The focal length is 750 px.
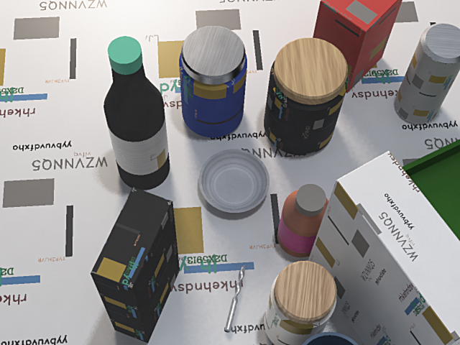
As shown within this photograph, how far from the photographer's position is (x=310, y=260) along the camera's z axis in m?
0.817

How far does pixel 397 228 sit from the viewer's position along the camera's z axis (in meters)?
0.625

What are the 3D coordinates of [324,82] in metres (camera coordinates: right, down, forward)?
(0.098, -0.094, 0.784)

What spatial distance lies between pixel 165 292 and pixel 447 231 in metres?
0.303

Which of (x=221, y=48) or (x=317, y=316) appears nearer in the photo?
(x=317, y=316)

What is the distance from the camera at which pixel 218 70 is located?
0.784 metres

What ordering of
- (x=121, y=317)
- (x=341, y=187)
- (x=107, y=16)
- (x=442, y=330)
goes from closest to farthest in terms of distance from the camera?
(x=442, y=330)
(x=341, y=187)
(x=121, y=317)
(x=107, y=16)

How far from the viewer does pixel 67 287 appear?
80.9 centimetres

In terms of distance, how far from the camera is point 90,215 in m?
0.847

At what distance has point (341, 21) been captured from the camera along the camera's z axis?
0.834m

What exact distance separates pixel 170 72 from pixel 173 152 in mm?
111

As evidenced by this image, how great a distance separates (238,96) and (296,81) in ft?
0.259

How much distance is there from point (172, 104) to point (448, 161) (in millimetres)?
336

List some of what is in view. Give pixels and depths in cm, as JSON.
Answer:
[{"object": "jar", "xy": [213, 80], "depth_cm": 78.6}, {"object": "box", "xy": [357, 31], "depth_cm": 82.6}]

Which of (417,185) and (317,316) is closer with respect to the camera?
(317,316)

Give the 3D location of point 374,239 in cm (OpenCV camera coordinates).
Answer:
(12.1, 5.6, 63.2)

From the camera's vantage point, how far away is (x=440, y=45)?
799mm

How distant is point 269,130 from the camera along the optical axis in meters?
0.872
